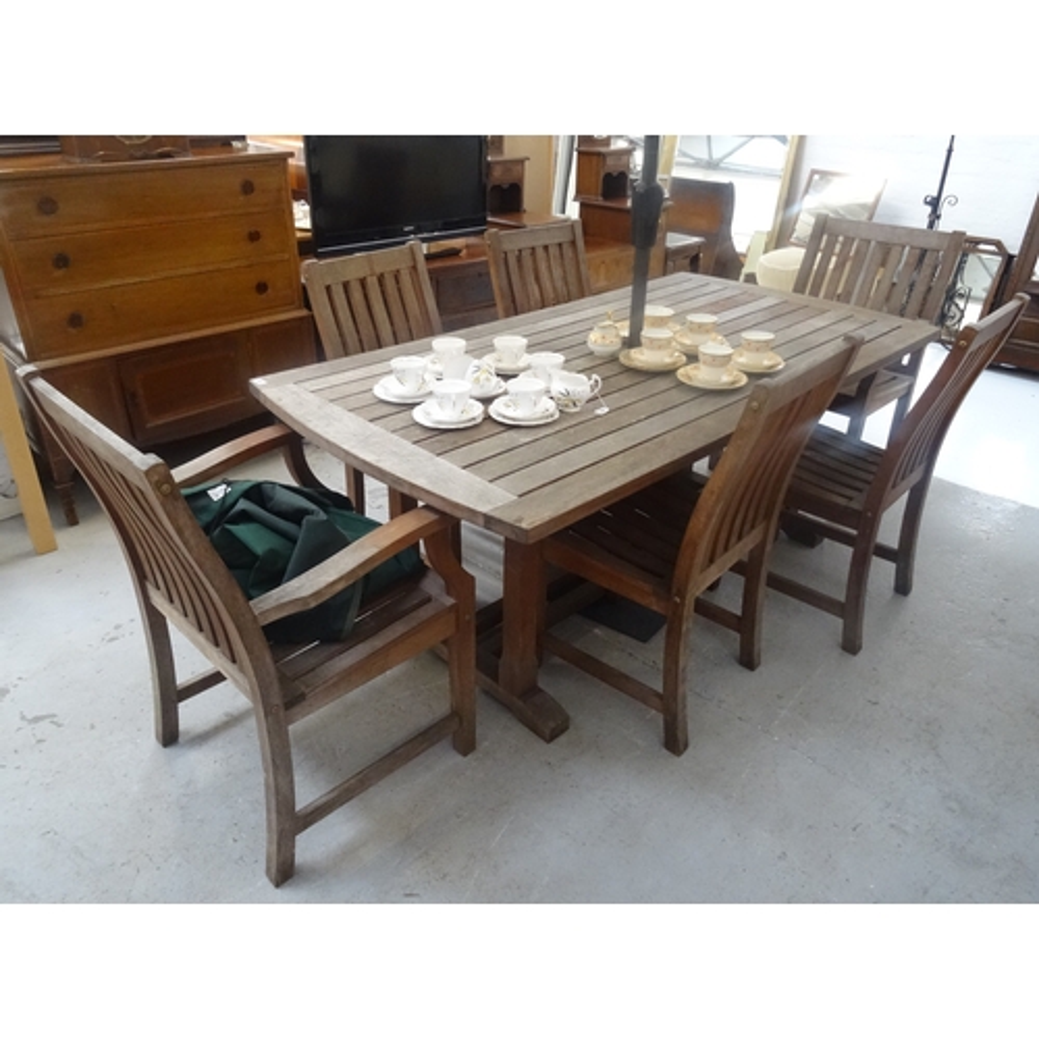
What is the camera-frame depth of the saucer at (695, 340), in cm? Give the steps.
Opposite edges: (677, 332), (724, 339)
Physical size across the view: about 12.5 cm
Size in pixels = sqrt((724 - 677)^2 + (339 - 332)^2) = 48 px
Focal length: about 790 px
Distance from the camera = focal length * physical size / size in pixels = 790 * 12.5 / 48 = 205.7 cm
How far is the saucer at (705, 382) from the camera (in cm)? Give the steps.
Opposite edges: (675, 374), (747, 382)
Physical size across the view: about 17.2 cm
Size in pixels = sqrt((747 - 675)^2 + (382 - 374)^2) = 72 px
Distance from the camera = focal length * physical size / size in pixels = 790 * 17.2 / 72 = 188.7 cm
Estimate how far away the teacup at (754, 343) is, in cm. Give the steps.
Opposite edges: (740, 343), (774, 343)
Physical size across the view: about 8.4 cm
Size in pixels = 774 - 740 = 34 px
Distance from the camera = focal length * physical size / size in pixels = 790 * 8.4 / 34 = 195.2 cm
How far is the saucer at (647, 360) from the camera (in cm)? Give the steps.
Opposite edges: (617, 357), (686, 363)
Physical size across the view: about 16.9 cm
Size in pixels = sqrt((686 - 617)^2 + (363 - 357)^2) = 69 px
Distance from the camera = focal length * physical size / size in pixels = 790 * 16.9 / 69 = 193.5 cm
